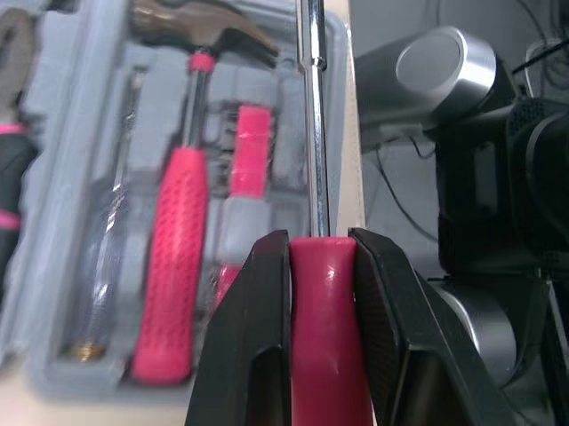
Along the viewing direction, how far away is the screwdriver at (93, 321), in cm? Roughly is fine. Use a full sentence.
From where the picture was taken, the screwdriver at (93, 321) is about 14 cm away.
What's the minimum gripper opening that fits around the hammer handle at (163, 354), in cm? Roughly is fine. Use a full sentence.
To grasp the hammer handle at (163, 354), the gripper must open about 2 cm.
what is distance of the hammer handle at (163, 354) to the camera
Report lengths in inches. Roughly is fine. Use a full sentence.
Seen from the camera, the hammer handle at (163, 354) lies at a depth of 6 in.
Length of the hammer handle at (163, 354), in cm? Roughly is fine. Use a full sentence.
The longest measurement of the hammer handle at (163, 354) is around 10 cm.
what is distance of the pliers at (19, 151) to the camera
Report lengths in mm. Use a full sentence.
The camera is separated from the pliers at (19, 151) by 143 mm.
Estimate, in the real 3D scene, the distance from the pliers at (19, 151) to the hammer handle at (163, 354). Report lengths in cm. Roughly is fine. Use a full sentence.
The 3D distance between the pliers at (19, 151) and the hammer handle at (163, 354) comes to 10 cm.
